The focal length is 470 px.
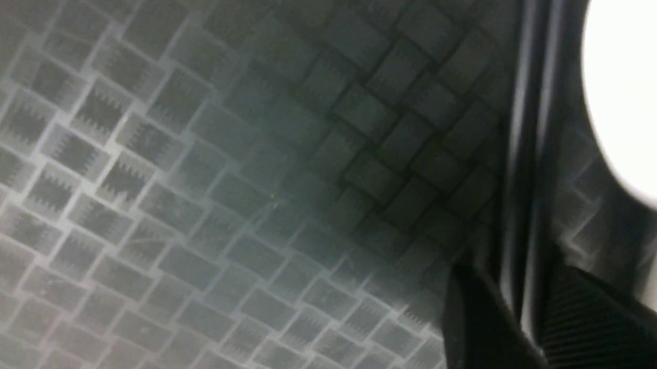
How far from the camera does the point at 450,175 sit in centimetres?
11.7

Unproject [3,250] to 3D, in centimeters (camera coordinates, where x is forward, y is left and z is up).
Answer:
(11.3, 7.7, -1.6)

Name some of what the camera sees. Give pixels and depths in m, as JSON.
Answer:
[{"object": "white spoon", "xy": [627, 89], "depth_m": 0.094}]

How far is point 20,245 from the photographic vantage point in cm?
11.3

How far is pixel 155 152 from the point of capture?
0.355ft

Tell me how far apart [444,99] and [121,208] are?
3.14 inches

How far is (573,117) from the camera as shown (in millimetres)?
113

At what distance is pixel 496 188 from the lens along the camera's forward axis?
0.12 m

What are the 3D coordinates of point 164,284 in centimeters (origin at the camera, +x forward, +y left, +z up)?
(12.0, 4.1, -2.5)

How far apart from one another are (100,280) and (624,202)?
0.13m

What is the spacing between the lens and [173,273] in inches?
4.69

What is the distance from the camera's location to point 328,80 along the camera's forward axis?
0.347ft

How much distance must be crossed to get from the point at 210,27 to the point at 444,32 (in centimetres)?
5.0

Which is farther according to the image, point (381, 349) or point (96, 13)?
point (381, 349)

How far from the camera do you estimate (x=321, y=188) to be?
11.4 centimetres

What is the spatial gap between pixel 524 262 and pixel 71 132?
11.3 cm

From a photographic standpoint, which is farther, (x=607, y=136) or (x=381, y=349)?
(x=381, y=349)
